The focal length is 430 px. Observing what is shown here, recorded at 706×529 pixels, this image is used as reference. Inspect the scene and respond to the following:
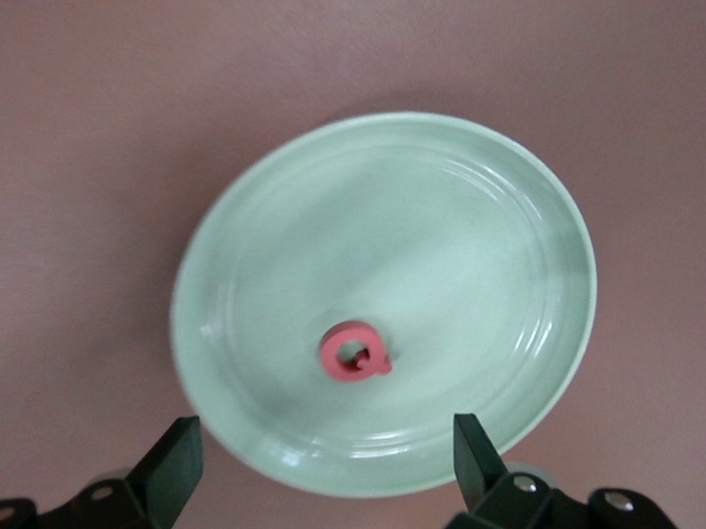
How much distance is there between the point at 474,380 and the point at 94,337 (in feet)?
0.655

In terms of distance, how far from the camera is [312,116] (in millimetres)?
183

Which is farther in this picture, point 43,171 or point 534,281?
point 534,281

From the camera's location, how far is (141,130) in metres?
0.176

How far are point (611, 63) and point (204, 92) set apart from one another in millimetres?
179

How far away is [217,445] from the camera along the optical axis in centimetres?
24.0

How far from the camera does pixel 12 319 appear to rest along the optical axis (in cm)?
19.8

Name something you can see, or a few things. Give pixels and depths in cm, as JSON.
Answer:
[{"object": "pinkish-red letter", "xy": [356, 351], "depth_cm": 22.2}, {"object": "pale mint green round plate", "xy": [442, 222], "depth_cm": 20.5}]

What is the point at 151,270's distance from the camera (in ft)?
0.651

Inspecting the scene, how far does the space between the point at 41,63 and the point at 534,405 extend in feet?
0.899

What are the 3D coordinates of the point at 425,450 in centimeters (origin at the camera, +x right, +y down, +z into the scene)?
(4.0, 10.5, 24.2)

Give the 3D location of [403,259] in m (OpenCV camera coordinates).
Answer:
(0.023, -0.003, 0.210)

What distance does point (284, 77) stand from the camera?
176 mm

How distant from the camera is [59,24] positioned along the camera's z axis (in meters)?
0.160

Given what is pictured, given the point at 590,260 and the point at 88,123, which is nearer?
the point at 88,123

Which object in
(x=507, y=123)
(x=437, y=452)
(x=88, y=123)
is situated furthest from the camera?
(x=437, y=452)

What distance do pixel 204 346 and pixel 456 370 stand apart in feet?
0.437

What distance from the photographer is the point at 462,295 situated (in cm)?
22.1
